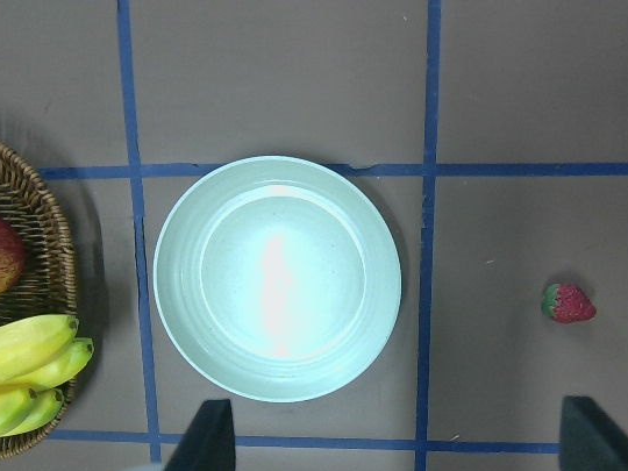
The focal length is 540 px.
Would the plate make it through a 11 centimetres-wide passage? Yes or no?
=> no
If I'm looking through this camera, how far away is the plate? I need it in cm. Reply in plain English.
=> As far as I can tell, the plate is 44.4 centimetres from the camera.
